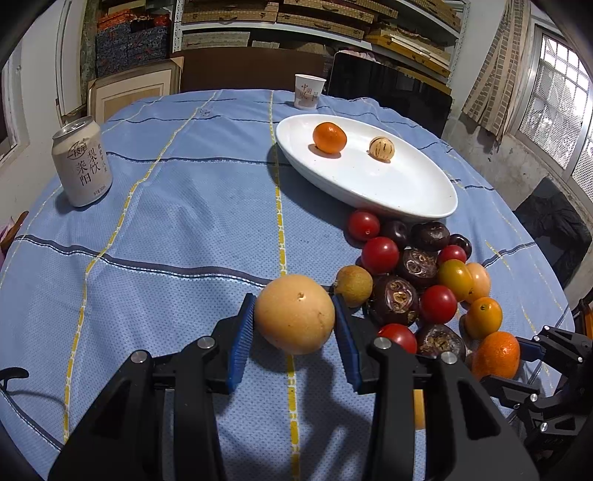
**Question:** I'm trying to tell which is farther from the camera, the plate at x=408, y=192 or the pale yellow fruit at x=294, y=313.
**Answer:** plate

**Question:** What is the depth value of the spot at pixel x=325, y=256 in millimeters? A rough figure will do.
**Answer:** 183

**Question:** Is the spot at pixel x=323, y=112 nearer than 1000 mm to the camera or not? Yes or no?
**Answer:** yes

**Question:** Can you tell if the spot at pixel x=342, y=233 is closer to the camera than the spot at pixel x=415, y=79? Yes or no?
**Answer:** yes

